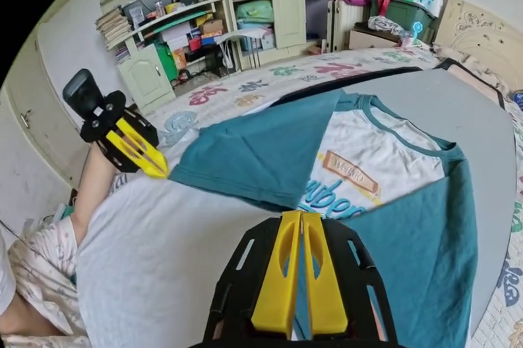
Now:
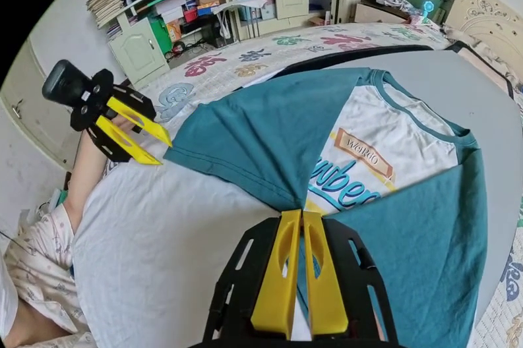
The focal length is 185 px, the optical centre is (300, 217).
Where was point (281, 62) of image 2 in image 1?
[277, 92]
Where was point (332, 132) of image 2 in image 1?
[320, 154]
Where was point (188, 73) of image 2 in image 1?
[192, 102]
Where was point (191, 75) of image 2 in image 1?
[195, 104]
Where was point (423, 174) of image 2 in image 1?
[408, 189]
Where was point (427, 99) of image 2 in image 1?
[412, 118]
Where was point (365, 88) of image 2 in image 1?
[352, 113]
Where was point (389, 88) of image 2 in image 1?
[376, 111]
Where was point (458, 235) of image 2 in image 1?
[445, 243]
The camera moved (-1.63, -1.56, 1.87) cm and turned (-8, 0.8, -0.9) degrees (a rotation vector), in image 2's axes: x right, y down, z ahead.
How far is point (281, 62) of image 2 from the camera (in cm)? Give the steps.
Same point in image 1: (277, 92)
Lens distortion: too large to triangulate
Depth ≈ 40.1 cm
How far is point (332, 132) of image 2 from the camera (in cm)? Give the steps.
Same point in image 1: (320, 154)
Lens distortion: too large to triangulate
Depth ≈ 27.5 cm
